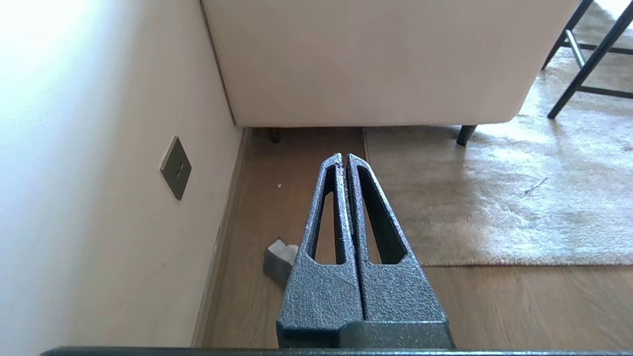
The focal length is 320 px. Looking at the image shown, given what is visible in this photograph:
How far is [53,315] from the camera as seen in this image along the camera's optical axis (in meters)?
0.312

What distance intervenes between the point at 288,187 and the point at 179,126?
0.463 metres

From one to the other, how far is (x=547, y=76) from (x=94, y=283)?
1.698 metres

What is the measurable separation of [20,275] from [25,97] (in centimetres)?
15.5

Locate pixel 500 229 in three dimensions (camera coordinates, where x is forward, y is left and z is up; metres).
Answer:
(0.889, -0.510, -0.125)

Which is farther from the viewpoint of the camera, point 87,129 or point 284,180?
point 284,180

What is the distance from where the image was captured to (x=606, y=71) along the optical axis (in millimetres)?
1388

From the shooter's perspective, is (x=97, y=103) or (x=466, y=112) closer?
(x=97, y=103)

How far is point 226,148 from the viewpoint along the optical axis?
0.896 metres

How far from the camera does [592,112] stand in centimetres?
120.7

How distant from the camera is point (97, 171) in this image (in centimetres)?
37.4

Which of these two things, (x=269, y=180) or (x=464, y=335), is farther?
(x=269, y=180)

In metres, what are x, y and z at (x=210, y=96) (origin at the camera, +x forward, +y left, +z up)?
(0.762, 0.249, 0.206)

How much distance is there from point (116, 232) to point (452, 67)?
81.5cm

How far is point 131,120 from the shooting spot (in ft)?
1.451

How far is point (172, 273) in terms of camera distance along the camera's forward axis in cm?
56.8

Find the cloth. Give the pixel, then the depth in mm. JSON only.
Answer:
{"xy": [279, 257], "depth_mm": 830}

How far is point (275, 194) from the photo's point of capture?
0.991 meters
